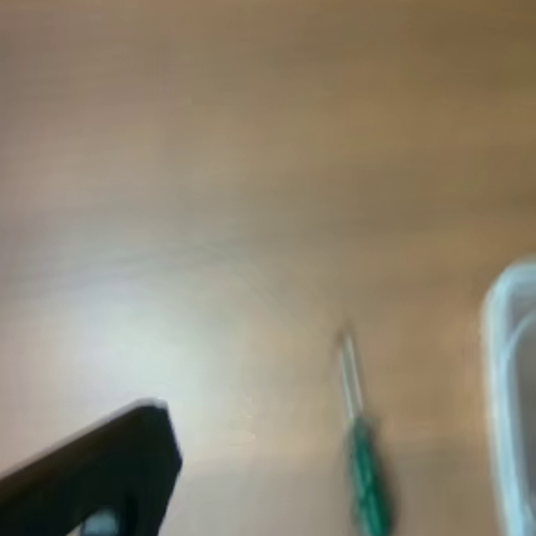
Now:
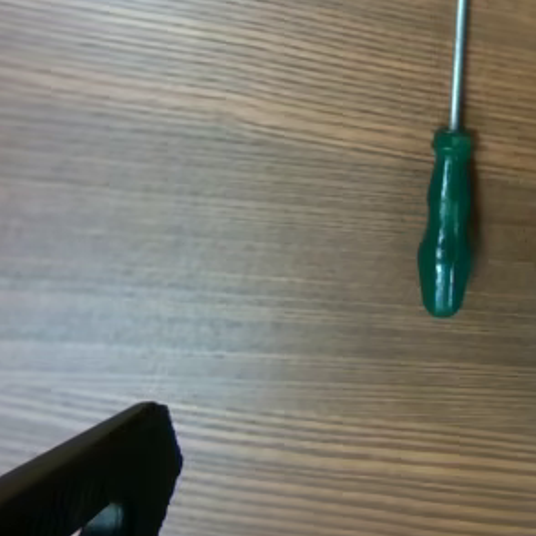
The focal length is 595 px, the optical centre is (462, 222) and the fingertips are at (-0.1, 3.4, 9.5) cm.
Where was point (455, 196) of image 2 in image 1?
[363, 462]
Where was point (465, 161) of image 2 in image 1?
[366, 438]
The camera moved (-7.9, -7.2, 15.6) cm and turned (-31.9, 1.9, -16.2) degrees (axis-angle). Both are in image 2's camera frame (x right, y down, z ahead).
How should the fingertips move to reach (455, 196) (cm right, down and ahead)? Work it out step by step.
In image 1: (363, 462)
Lens distortion: small
Without the rotation = (363, 462) rotated by (31.9, -1.9, 16.2) degrees = (333, 84)
Disparity in x = 333 - 455 = -122 px
Pixels from centre = 333 - 462 = -129 px
Depth = (focal length × move right - pixels from centre × move ahead) / disparity = (595 × (-7.9) - (-129) × 15.6) / (-122) = (-4700.5 - (-2012.4)) / (-122) = -2688.1 / (-122) = 22.0 cm
Right of the camera = (x - centre x) × depth / focal length = (455 - 462) × 22.0 / 595 = -0.3 cm
Down from the camera = (y - centre y) × depth / focal length = (196 - 222) × 22.0 / 595 = -1.0 cm
Offset = (right, down, depth) - fingertips = (-0.3, -1.0, 22.0) - (-0.1, 3.4, 9.5) = (-0.2, -4.4, 12.5) cm
Would closing now pinch that exact spot? no
